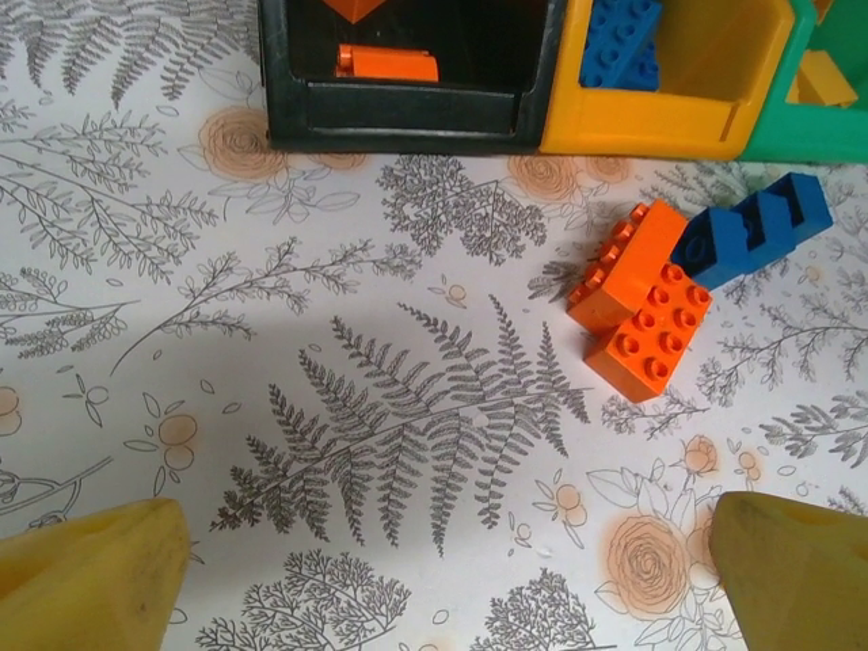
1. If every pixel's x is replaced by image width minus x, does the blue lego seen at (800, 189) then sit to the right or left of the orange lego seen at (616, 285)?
left
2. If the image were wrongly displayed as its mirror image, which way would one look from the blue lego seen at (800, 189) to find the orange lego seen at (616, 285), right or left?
right
